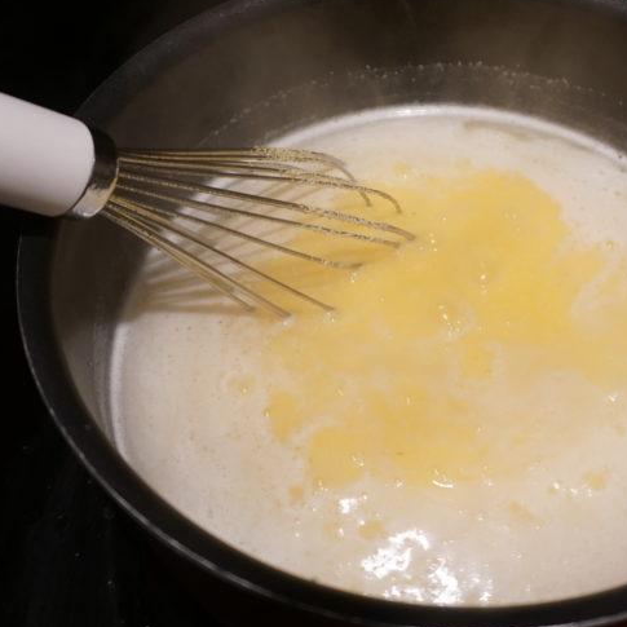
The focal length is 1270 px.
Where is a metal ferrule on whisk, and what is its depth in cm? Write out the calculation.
Pixel: (97, 179)
Edge pixels: (85, 219), (109, 136)
Apparent size = √((109 − 85)² + (219 − 136)²) = 86 px
Actual size ≈ 2.2 cm
Distance = focal length × actual size ÷ apparent size = 1270 × 2.2 ÷ 86 = 32.5 cm
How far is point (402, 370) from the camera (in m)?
0.396
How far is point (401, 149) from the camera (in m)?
0.471
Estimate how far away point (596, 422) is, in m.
0.388
